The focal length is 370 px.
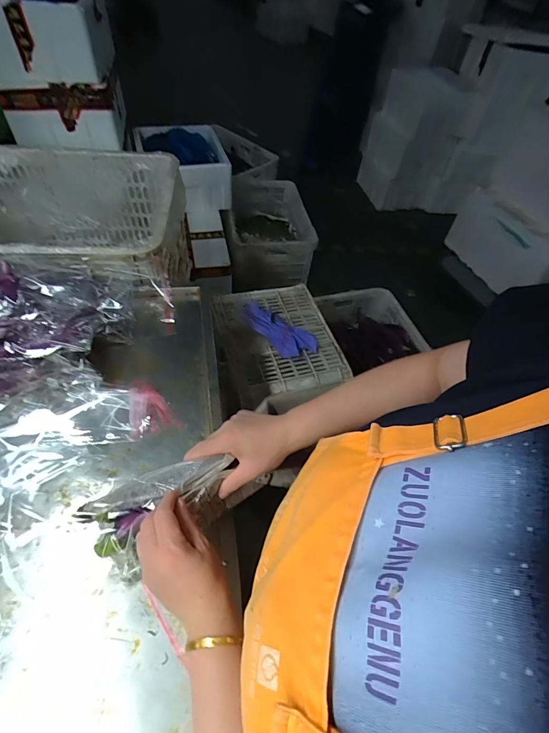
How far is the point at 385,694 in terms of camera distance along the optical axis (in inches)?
6.54

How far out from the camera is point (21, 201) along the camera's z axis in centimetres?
118.7

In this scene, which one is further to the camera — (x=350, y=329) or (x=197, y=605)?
(x=350, y=329)

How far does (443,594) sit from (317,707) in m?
0.084

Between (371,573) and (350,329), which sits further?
(350,329)

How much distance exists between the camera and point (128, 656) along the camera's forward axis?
0.441 metres

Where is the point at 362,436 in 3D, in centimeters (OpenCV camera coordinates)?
(6.6, 5.2, 27.6)

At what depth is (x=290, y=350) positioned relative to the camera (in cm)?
107.1

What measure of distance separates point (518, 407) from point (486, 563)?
9.6 centimetres

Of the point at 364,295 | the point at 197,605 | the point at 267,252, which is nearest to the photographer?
the point at 197,605

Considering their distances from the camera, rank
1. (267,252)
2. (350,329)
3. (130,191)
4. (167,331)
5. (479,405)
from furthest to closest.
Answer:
1. (267,252)
2. (350,329)
3. (130,191)
4. (167,331)
5. (479,405)

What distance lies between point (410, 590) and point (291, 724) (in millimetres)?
87

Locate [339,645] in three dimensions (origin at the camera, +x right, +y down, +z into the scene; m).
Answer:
(0.033, 0.145, 0.191)

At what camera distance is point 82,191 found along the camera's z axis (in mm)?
1205

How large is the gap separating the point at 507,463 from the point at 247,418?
0.333m

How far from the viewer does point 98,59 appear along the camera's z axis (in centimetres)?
188.1

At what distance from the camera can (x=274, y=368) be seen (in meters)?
1.045

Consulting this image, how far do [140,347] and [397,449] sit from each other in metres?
0.586

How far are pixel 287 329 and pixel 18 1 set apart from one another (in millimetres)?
1983

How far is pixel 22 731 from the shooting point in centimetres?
40.1

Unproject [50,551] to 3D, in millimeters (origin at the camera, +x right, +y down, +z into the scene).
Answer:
(-308, 254, 507)

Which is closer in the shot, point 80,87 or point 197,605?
point 197,605

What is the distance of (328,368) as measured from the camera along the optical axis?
3.477 ft
